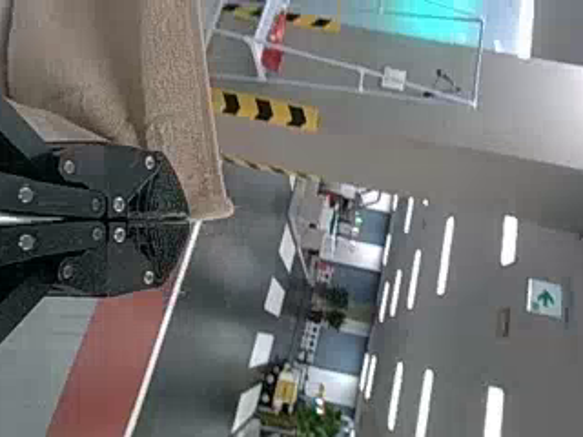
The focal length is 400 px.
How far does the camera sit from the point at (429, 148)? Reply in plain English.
2.09 metres.
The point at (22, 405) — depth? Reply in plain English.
1.60 metres, roughly.
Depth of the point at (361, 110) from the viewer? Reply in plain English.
Close to 2.13 metres.
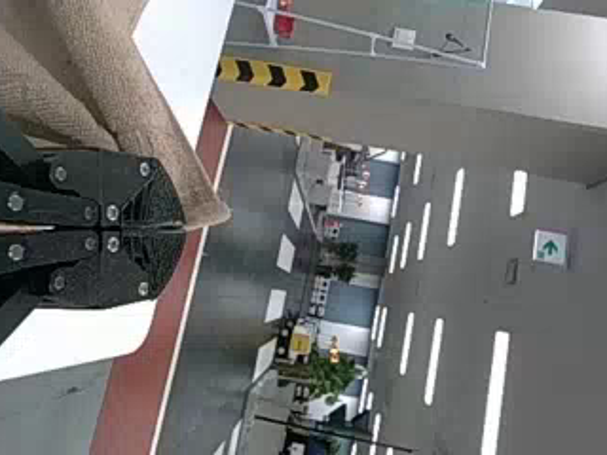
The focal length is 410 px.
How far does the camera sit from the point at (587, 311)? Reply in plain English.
2.63 metres.
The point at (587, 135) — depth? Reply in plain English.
2.19 metres, roughly.
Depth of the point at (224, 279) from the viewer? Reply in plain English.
Close to 3.89 metres.
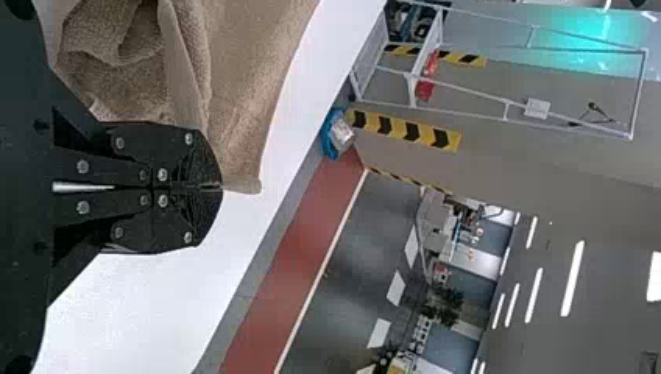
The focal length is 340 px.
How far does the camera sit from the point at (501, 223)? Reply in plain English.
12.69 metres.
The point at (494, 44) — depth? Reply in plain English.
2.30 metres, roughly.
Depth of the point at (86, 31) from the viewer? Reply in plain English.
Close to 0.18 metres.
